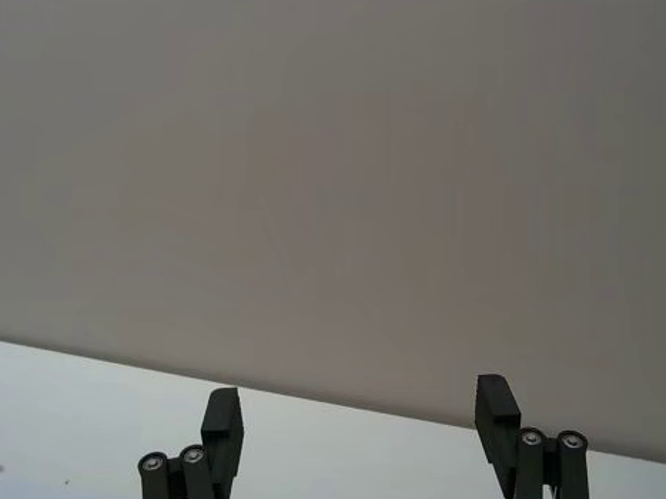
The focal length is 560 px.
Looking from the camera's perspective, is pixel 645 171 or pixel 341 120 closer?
pixel 645 171

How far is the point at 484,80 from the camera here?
1.106ft

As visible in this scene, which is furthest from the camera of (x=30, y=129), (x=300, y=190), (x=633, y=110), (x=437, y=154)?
(x=30, y=129)

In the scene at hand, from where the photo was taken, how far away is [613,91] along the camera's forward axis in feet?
1.04

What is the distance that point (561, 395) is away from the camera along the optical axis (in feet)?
1.34

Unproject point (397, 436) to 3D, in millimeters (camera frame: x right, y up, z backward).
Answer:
(49, -143, -424)

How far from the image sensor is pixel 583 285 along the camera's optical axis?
0.37m

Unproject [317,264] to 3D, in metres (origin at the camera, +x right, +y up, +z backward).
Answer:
(-0.012, -0.011, -0.424)

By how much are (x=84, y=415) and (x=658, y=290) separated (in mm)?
428

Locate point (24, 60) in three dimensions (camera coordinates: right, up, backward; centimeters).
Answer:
(-23.2, 14.2, -42.5)

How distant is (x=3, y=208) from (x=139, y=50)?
208 millimetres

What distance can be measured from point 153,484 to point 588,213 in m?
0.31

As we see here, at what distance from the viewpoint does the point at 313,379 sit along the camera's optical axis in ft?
1.54

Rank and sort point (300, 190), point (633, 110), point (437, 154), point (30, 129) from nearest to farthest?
point (633, 110)
point (437, 154)
point (300, 190)
point (30, 129)

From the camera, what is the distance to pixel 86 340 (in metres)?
0.52

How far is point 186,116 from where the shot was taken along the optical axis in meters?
0.41

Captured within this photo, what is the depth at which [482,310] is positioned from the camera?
0.40 m

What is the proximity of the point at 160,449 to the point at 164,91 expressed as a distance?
0.854 ft

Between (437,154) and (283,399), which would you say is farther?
(283,399)

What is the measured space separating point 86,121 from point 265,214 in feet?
0.52

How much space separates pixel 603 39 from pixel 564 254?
134mm

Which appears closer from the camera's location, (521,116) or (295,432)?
(521,116)

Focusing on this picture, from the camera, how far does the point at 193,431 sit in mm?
429
